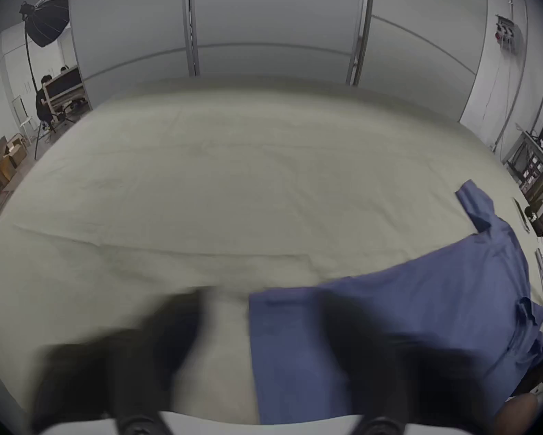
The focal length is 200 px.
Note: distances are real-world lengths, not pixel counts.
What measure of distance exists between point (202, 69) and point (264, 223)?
1.219 metres

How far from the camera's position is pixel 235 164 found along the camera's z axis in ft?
0.917

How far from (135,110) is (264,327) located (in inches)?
24.11

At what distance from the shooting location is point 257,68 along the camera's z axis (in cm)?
94.7

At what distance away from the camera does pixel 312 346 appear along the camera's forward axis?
0.486ft

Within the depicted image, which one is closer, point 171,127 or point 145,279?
point 145,279

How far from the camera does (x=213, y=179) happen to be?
25.9 cm

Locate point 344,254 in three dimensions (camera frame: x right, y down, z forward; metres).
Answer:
(0.081, 0.042, 0.205)

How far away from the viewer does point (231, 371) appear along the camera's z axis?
0.131m

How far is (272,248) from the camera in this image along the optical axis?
205 millimetres

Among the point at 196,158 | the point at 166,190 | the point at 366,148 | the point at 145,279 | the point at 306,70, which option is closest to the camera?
the point at 145,279

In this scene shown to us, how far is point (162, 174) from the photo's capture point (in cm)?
25.9

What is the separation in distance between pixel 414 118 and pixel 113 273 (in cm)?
88.2

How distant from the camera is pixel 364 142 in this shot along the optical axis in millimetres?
351

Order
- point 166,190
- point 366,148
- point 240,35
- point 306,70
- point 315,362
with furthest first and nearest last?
1. point 306,70
2. point 240,35
3. point 366,148
4. point 166,190
5. point 315,362

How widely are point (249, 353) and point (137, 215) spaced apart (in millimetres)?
207

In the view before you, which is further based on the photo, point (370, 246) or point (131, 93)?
point (131, 93)

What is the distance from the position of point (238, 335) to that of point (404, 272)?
0.634ft

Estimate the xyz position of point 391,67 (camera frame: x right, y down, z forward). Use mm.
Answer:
(804, -963, 865)

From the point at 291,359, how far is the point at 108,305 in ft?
0.621

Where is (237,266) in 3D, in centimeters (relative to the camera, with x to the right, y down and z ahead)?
(-3.4, 4.9, 19.0)

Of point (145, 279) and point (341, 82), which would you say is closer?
point (145, 279)

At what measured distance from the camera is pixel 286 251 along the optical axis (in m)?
0.204
